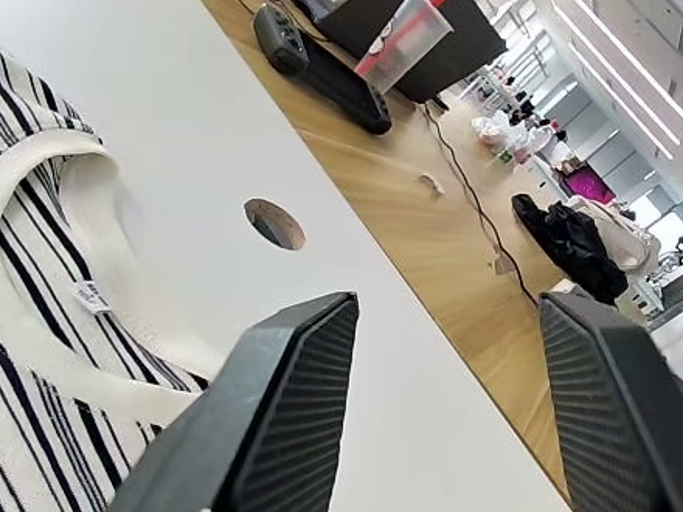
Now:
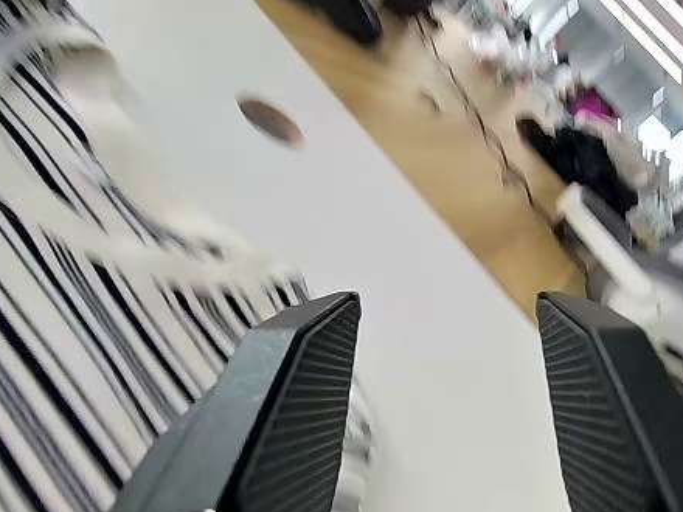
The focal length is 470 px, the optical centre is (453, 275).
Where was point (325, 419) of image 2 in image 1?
on the gripper
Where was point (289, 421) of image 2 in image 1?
on the gripper
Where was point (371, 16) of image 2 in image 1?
[381, 109]
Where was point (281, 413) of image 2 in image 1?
on the gripper
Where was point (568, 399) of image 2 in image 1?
on the gripper
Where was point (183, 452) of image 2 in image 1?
on the gripper
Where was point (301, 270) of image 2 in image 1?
hidden
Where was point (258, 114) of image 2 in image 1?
[264, 220]
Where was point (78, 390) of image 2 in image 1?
out of view
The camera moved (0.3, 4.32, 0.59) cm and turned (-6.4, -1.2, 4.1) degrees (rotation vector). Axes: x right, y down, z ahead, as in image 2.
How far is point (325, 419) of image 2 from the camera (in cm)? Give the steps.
Same point in image 1: it moves with the camera, so can't triangulate
Depth by eye: about 7.8 cm
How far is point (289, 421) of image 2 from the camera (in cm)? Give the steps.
Same point in image 1: it moves with the camera, so can't triangulate
Depth by eye: about 6.5 cm
